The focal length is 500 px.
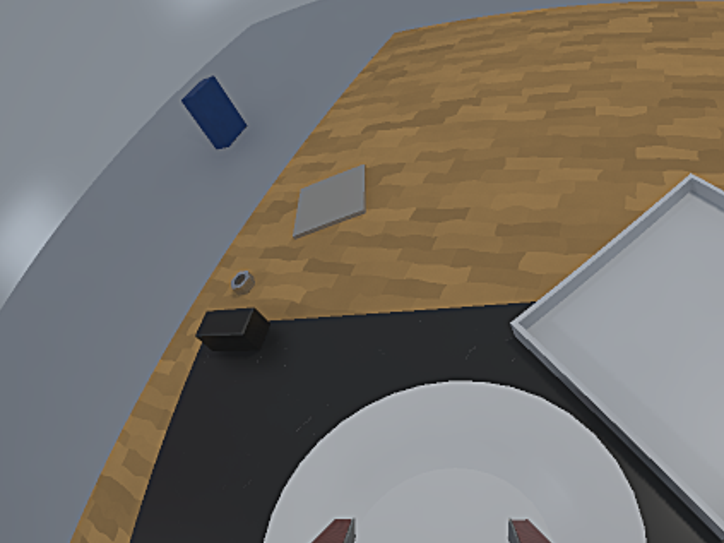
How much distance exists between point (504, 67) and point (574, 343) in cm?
36.8

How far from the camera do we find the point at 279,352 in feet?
1.217

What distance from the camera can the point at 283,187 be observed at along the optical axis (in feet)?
1.754

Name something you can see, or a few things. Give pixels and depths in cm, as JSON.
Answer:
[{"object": "block", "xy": [233, 329], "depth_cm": 37.2}, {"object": "tile", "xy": [331, 201], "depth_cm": 46.5}, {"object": "nut", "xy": [242, 283], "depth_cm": 43.5}, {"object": "tray", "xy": [709, 345], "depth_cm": 22.1}]

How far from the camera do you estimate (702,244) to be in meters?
0.261

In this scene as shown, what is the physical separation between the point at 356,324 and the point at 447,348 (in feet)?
0.246

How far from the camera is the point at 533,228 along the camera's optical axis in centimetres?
33.9

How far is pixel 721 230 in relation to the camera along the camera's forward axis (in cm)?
26.0

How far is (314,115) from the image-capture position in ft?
9.021

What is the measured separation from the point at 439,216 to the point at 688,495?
274 mm

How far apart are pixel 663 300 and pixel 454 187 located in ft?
0.662

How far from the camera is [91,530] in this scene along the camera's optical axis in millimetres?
344

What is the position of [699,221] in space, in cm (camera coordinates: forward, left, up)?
(27.2, -21.7, 3.6)

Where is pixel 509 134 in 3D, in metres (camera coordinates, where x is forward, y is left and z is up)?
(0.424, -0.129, 0.124)

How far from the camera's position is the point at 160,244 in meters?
2.599
